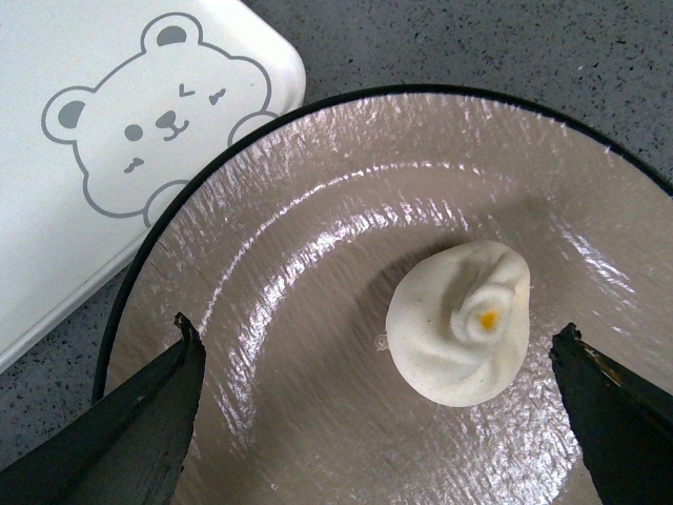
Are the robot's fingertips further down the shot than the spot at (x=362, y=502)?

No

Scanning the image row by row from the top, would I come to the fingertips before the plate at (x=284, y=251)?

No

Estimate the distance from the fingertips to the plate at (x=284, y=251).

Approx. 7.2 cm

